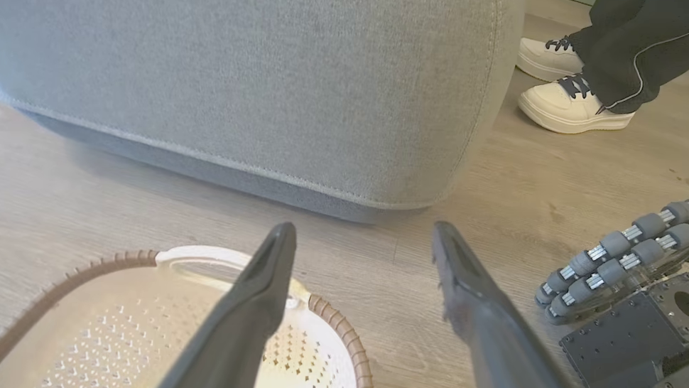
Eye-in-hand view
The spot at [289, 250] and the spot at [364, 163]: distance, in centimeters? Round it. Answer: Roughly 23 cm
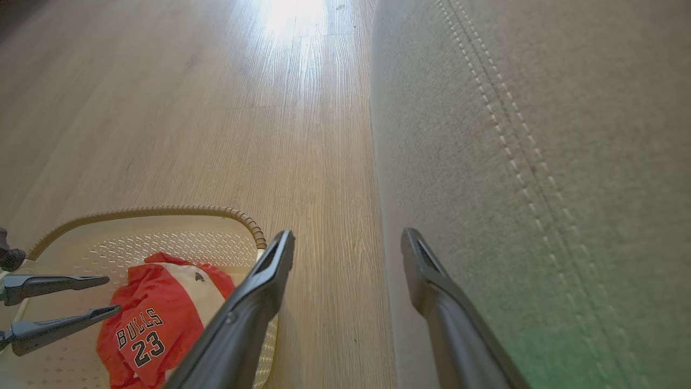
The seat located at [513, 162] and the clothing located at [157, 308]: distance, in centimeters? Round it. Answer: Roughly 42 cm
